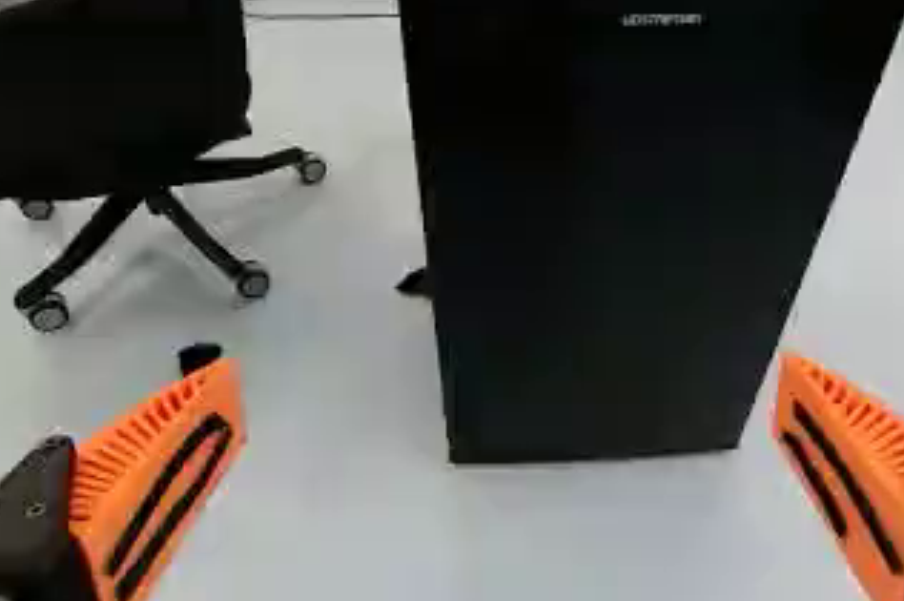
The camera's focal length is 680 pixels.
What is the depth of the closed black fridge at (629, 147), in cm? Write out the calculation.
Real size ≈ 44.4 cm
Edges: (416, 147), (853, 147)
Size in pixels = 853 − 416 = 437 px
Distance from the camera = focal length × real size / size in pixels = 680 × 44.4 / 437 = 69.1 cm
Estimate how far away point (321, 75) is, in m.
1.993
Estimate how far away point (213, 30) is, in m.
1.125
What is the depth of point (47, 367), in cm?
118.8
